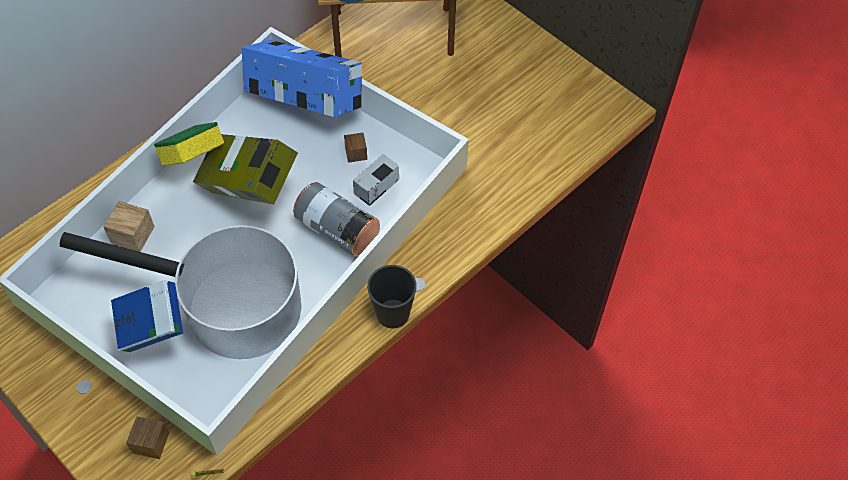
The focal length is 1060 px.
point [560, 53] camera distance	1.83 meters.
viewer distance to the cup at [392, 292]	1.55 meters.
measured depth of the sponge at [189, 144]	1.58 meters.
